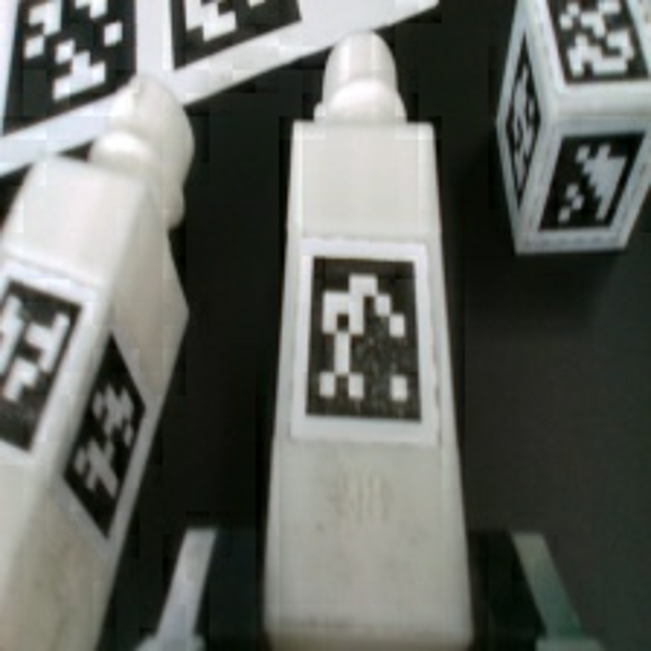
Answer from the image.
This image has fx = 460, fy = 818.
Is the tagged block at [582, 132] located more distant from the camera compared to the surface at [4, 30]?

No.

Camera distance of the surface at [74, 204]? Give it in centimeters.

10.6

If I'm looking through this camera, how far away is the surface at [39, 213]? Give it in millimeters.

106

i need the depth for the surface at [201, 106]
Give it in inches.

6.3

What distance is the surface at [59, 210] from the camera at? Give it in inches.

4.2

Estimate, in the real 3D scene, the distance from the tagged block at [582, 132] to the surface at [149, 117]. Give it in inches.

4.4

